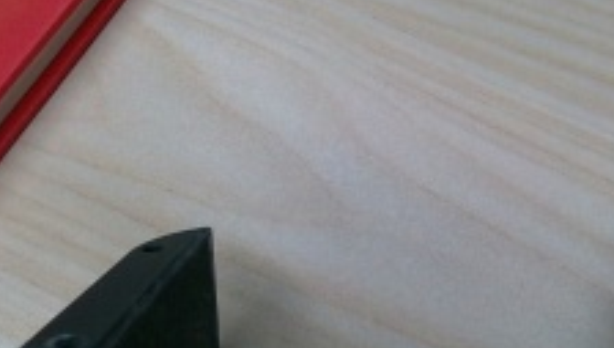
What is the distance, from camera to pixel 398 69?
13.1 cm

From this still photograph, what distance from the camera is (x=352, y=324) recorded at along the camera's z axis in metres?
0.103

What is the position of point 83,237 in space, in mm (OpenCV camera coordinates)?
(-42, 12, 118)

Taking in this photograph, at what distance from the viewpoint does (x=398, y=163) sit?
0.390 feet

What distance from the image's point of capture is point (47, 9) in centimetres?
13.5

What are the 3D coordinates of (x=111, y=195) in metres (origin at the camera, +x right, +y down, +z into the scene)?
(-0.038, 0.005, 0.122)

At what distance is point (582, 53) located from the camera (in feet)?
0.422

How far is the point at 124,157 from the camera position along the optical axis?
12.7 centimetres

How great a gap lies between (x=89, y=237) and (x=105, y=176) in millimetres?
13

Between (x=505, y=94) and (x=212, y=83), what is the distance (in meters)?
0.063

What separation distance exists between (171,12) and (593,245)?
107 mm

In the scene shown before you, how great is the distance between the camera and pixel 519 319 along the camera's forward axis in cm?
10.0

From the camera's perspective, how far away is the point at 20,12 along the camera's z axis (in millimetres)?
135

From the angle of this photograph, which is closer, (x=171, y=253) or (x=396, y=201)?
(x=171, y=253)

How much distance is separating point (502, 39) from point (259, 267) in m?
0.075

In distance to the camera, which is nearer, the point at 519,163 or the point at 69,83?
the point at 519,163

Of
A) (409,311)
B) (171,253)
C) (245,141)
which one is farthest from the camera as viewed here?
(245,141)

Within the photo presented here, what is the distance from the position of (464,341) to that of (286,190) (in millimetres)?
45

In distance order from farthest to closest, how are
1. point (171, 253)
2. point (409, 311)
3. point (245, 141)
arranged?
1. point (245, 141)
2. point (409, 311)
3. point (171, 253)

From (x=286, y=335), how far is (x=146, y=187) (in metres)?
0.042

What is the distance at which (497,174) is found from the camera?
0.115 metres

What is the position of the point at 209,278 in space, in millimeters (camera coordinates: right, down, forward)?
(-14, 15, 86)

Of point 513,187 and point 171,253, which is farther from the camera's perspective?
point 513,187
